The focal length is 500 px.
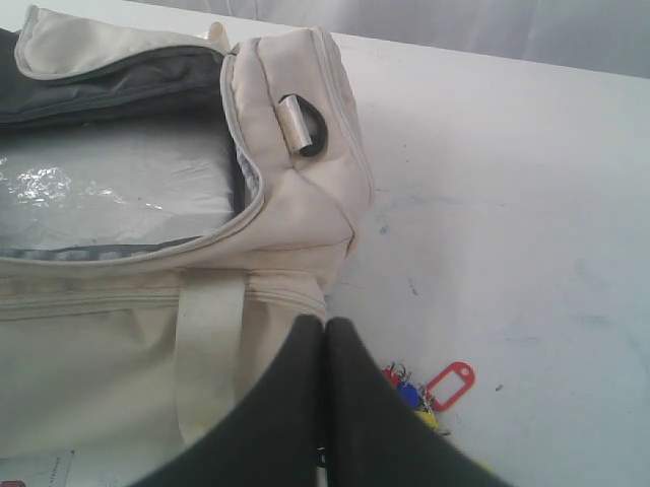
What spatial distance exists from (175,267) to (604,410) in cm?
33.6

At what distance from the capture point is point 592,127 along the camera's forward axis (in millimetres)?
574

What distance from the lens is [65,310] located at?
0.309m

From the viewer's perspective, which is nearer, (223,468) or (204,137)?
(223,468)

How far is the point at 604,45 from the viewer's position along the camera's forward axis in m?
0.686

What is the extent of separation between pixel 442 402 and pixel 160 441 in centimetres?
21.0

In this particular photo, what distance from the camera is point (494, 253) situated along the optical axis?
0.475 metres

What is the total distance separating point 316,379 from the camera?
92 mm

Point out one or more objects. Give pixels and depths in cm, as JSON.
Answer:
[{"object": "key tags", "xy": [439, 390], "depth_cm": 39.8}]

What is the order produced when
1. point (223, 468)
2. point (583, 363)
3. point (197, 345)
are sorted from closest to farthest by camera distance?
point (223, 468) → point (197, 345) → point (583, 363)

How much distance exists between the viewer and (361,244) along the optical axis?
486 mm

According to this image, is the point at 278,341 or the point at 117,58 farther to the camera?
the point at 117,58

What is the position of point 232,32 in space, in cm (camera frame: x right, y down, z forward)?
(-12.8, -26.5, 70.3)

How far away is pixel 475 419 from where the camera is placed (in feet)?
1.260

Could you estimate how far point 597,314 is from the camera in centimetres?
43.4

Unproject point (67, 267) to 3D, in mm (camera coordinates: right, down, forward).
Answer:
(-139, 24, 274)

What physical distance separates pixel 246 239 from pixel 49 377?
0.154 metres

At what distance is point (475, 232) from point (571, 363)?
14.2 cm
